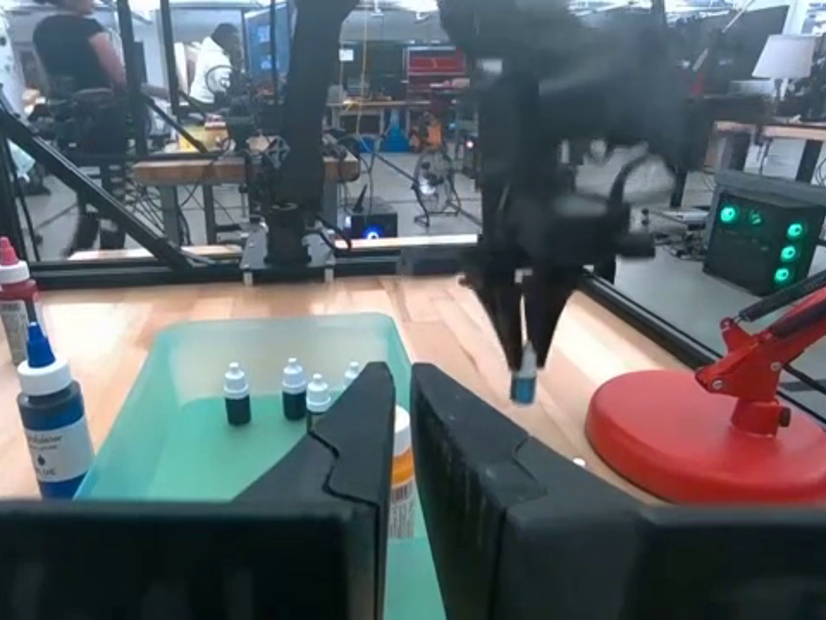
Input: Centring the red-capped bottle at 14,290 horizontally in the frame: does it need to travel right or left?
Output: Right
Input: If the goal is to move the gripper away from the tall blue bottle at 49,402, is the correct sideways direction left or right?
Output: Right
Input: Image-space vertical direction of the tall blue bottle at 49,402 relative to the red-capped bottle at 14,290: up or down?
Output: Down
